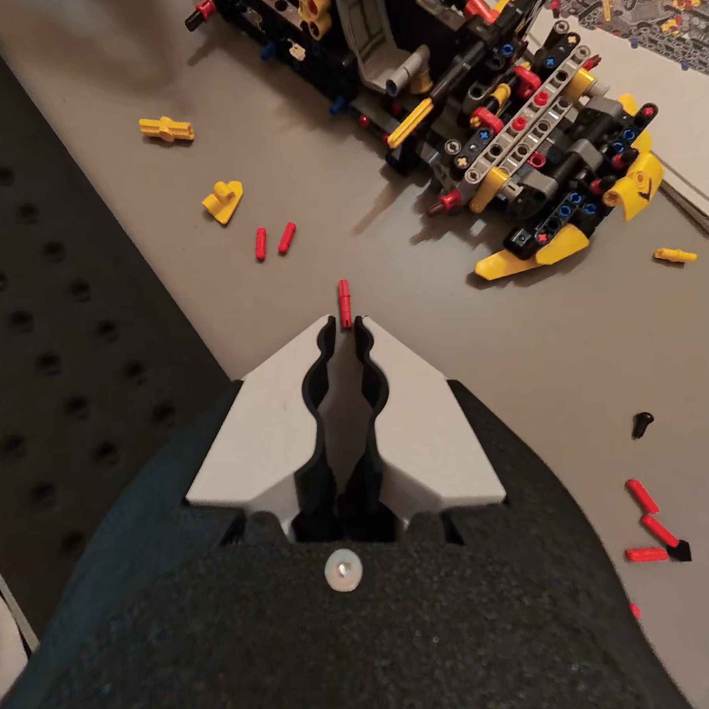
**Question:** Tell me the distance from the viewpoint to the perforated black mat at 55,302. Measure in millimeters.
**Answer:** 128mm

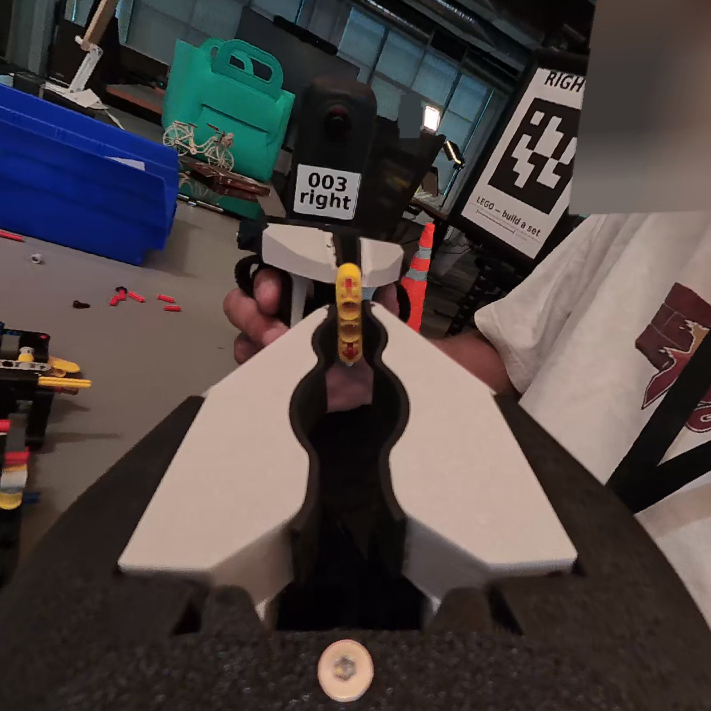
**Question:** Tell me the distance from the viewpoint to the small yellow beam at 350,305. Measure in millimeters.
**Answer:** 135mm

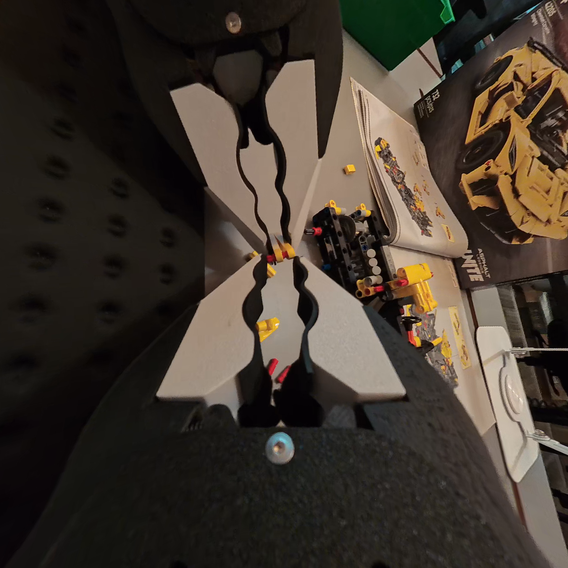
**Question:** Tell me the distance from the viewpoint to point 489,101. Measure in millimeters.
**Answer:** 382mm

